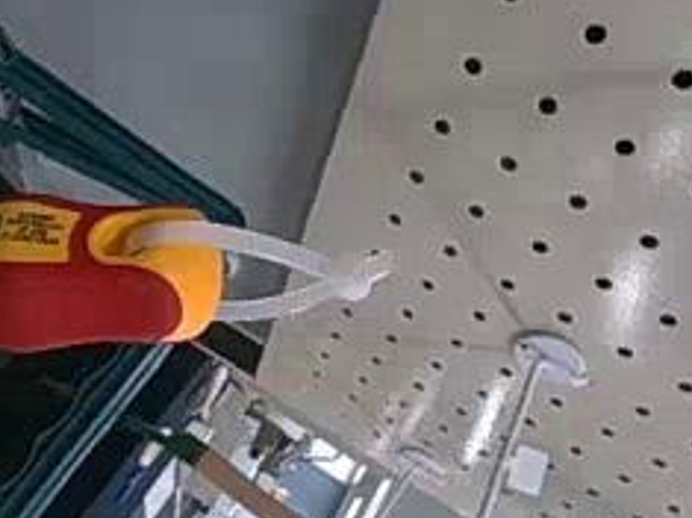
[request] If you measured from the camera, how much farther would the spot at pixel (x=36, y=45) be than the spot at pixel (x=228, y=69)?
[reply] It's 5.8 cm deeper.
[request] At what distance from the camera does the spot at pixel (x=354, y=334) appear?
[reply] It's 37.7 cm away.
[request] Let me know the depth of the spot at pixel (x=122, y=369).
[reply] 18.8 cm from the camera.
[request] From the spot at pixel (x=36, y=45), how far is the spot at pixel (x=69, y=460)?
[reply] Estimated: 29.9 cm.
